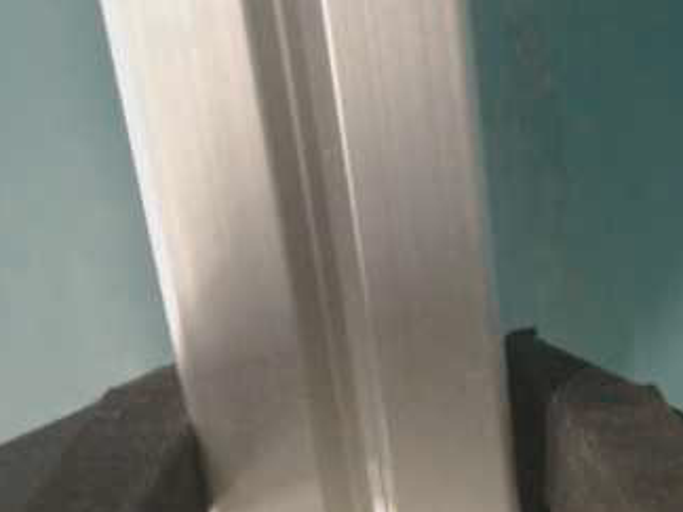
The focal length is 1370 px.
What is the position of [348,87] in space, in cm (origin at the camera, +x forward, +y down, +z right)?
(12.0, -1.4, 0.1)

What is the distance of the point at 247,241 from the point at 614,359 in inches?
5.00

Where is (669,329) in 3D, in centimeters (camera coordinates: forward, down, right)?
(23.2, 1.2, 5.5)

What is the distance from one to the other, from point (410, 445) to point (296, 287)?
0.019 meters

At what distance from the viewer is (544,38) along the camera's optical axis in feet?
0.709

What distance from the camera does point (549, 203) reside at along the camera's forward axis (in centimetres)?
22.6

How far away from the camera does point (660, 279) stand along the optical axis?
0.751 feet

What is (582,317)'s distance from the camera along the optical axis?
0.232 metres

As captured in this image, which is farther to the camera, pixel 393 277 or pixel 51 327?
pixel 51 327

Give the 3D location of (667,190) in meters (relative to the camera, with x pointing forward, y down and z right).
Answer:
(0.224, -0.010, 0.053)

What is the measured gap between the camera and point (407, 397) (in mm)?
127

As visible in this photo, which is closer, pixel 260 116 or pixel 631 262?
pixel 260 116

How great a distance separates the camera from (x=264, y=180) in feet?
0.392

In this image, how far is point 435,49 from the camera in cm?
11.8

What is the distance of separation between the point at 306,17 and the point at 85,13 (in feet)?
0.364

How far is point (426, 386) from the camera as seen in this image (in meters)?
0.126

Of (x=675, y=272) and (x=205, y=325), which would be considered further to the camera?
(x=675, y=272)

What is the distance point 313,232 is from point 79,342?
0.129m

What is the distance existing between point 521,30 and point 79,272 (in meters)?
0.086

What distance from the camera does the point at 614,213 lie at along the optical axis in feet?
0.741
